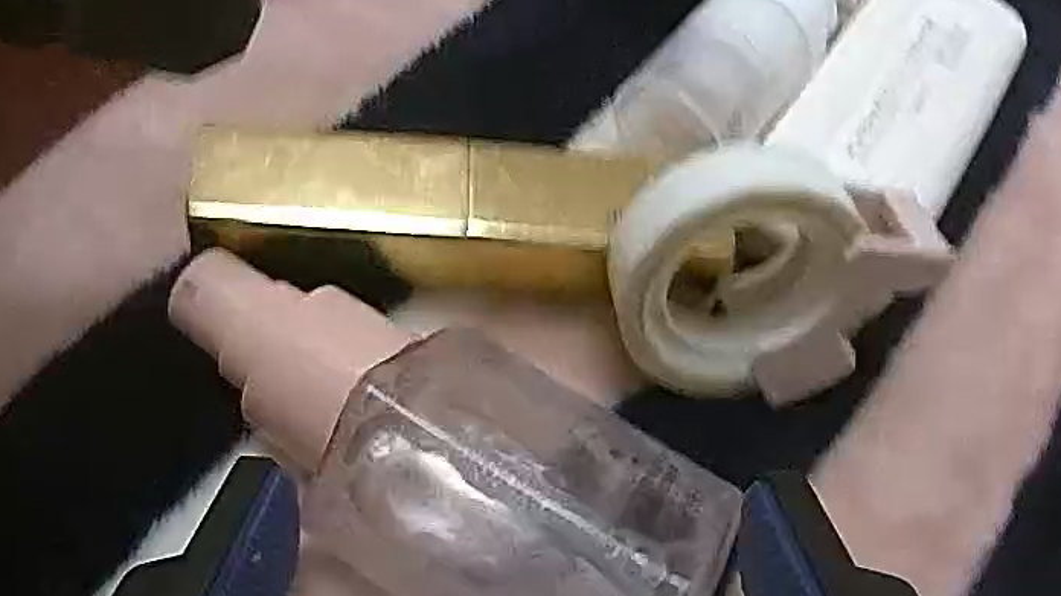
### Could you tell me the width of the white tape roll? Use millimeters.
Roughly 40 millimetres.

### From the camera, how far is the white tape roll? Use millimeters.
130 millimetres or so.

